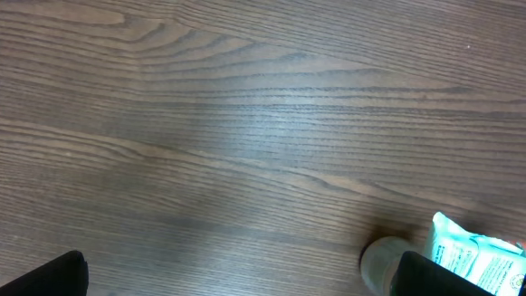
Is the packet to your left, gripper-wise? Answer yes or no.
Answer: no
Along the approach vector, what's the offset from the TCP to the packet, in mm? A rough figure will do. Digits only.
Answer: 94
